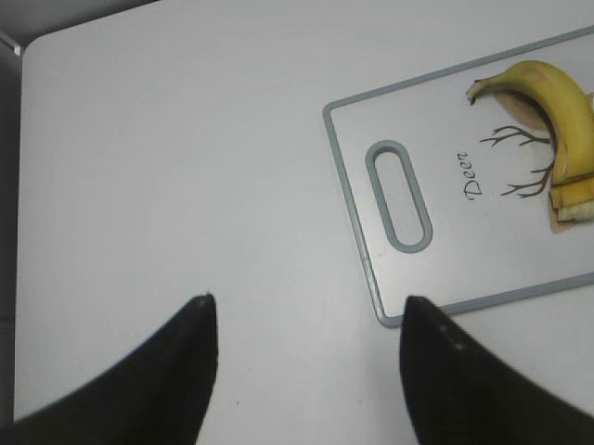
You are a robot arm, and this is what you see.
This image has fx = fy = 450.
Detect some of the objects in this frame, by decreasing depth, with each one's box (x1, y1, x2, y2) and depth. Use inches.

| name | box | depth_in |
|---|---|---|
| white cutting board | [325, 29, 594, 326] | 15.6 |
| yellow banana | [467, 60, 594, 220] | 14.9 |

